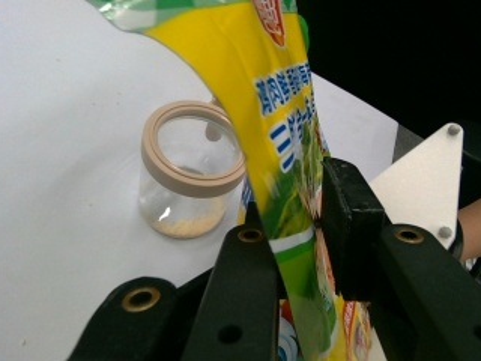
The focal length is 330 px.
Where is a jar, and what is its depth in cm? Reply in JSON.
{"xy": [179, 203], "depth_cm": 24.7}
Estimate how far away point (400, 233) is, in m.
0.074
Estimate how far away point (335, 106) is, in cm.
47.6
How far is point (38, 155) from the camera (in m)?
0.282
